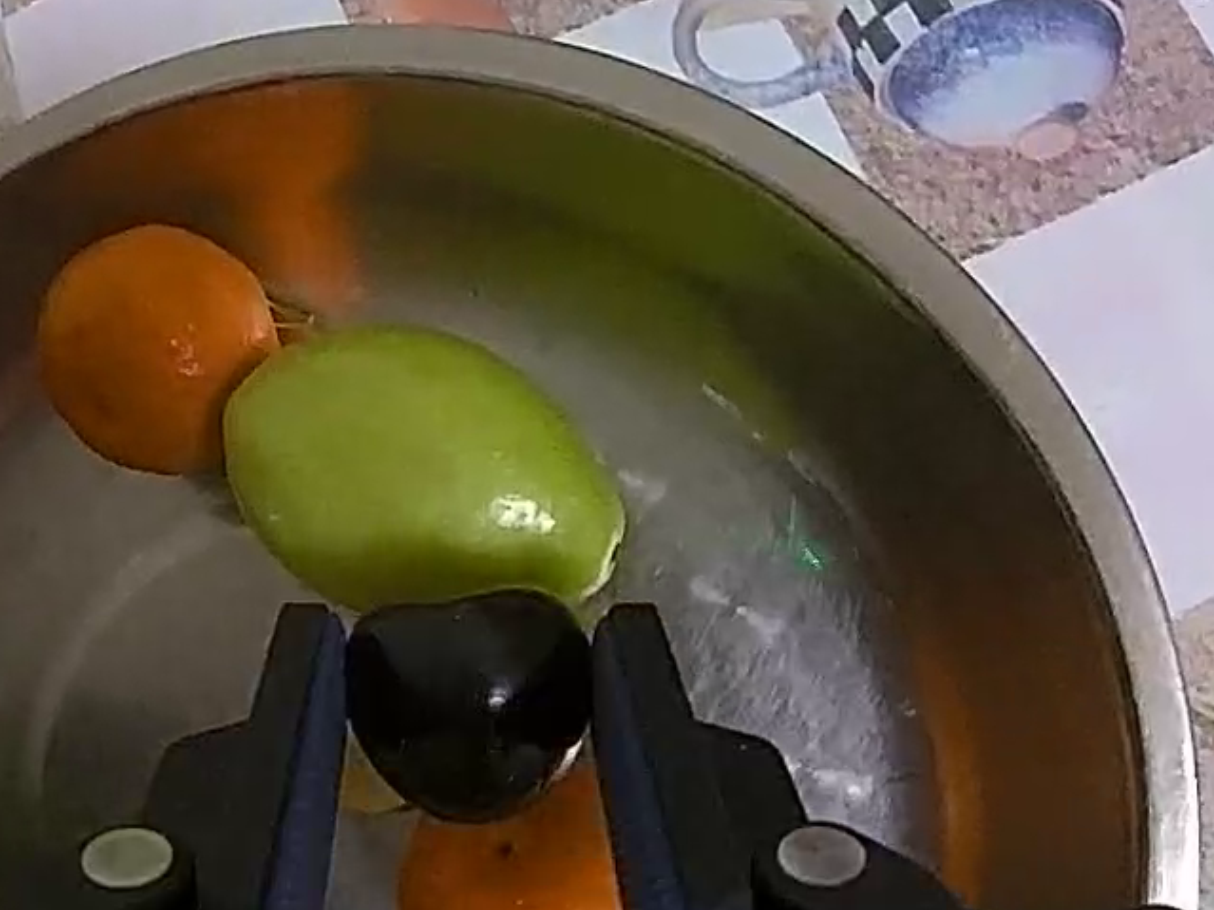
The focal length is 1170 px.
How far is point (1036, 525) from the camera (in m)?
0.128
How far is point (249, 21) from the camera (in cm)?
20.6
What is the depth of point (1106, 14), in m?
0.166
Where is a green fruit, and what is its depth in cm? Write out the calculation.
Position in the image: (390, 462)
Edges: (227, 471), (598, 462)
Apparent size = sqrt((598 - 227)^2 + (471 - 462)^2) = 371 px
True size: about 4.8 cm
Depth = focal length * true size / apparent size = 1170 * 4.8 / 371 = 15.1 cm
